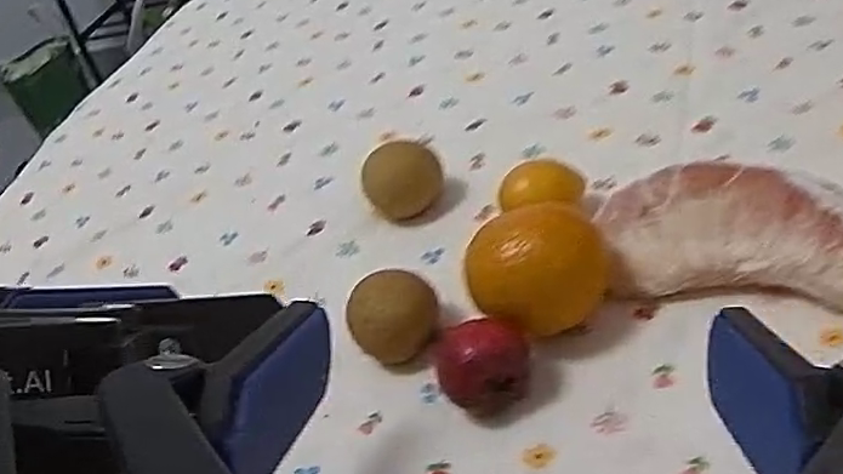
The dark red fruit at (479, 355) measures 2.4 centimeters across.
